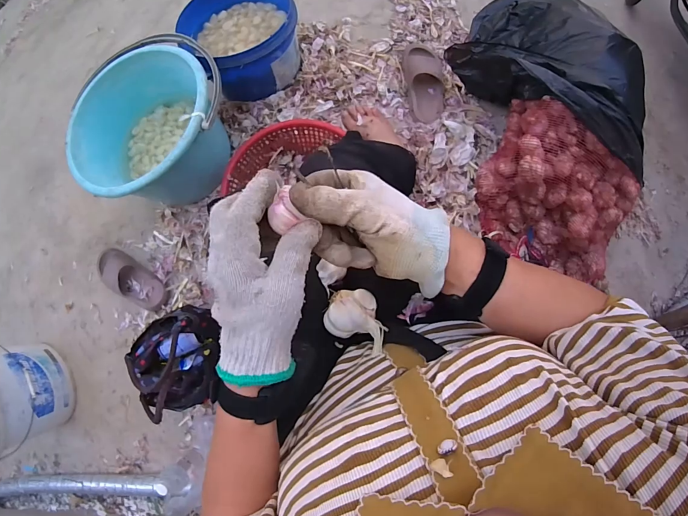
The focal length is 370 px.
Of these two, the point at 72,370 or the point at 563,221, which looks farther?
the point at 72,370

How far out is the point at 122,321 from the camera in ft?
2.698

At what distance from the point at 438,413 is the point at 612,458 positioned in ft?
0.389

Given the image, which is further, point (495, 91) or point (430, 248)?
point (495, 91)

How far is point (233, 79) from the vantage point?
2.363ft

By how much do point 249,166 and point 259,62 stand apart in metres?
0.240

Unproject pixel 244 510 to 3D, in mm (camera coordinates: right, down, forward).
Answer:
(-80, 217, 256)

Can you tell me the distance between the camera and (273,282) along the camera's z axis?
0.835 ft

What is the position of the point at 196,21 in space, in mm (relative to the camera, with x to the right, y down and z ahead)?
(-308, -548, 665)

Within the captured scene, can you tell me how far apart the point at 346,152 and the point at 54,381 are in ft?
3.096

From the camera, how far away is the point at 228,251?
0.244 metres

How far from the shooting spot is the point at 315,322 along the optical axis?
39.6cm

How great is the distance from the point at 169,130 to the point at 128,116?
11.0 centimetres

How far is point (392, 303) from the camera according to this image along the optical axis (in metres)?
0.400

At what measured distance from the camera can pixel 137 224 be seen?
849 millimetres

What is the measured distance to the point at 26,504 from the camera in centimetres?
73.6

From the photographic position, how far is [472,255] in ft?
0.935

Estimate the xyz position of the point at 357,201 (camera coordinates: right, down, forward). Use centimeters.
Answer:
(1.0, -4.1, 26.6)

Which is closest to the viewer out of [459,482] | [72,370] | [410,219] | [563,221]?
[459,482]

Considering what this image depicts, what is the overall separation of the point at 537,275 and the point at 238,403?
0.879ft

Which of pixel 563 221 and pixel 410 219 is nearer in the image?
pixel 410 219

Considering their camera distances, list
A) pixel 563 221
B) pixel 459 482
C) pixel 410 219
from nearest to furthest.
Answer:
pixel 459 482 < pixel 410 219 < pixel 563 221

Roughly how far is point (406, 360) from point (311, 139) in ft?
1.906
